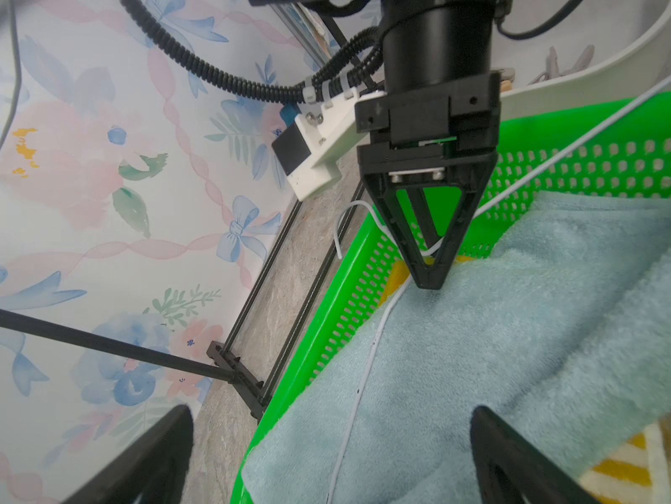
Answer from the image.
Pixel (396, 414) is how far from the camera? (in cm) Estimated at 18.0 centimeters.
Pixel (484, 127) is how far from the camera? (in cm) Estimated at 12.5 centimeters.
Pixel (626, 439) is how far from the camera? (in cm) Estimated at 10.5 centimeters.
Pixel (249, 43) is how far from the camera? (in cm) Estimated at 66.5 centimeters.
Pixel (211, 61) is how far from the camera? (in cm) Estimated at 61.0 centimeters.
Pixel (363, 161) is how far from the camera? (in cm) Estimated at 14.6 centimeters.
